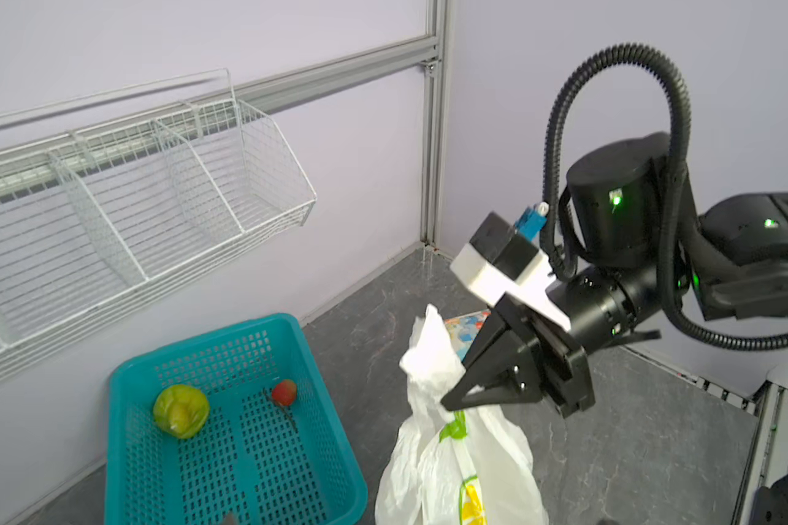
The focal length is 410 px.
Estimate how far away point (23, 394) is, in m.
0.518
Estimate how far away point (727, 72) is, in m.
0.564
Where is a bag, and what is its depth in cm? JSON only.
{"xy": [452, 524], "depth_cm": 33.6}
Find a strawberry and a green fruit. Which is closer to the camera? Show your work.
Strawberry: pixel (284, 391), depth ≈ 65.3 cm
Green fruit: pixel (181, 411), depth ≈ 58.2 cm
Depths: 58.2 < 65.3
Closer to the camera: green fruit
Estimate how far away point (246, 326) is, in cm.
65.2
